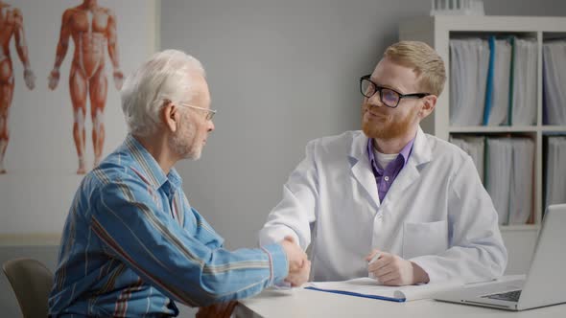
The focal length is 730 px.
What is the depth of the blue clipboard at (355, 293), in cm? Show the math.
Edges: (305, 288), (405, 300)
True size ≈ 24.3 cm
Size in the image = sqrt((405 - 305)^2 + (300 - 288)^2) = 101 px
Depth = focal length * true size / size in the image = 730 * 24.3 / 101 = 175.6 cm
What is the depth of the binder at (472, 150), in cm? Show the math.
Edges: (483, 136), (483, 183)
True size ≈ 21.4 cm
Size in the image = 183 - 136 = 47 px
Depth = focal length * true size / size in the image = 730 * 21.4 / 47 = 332.4 cm
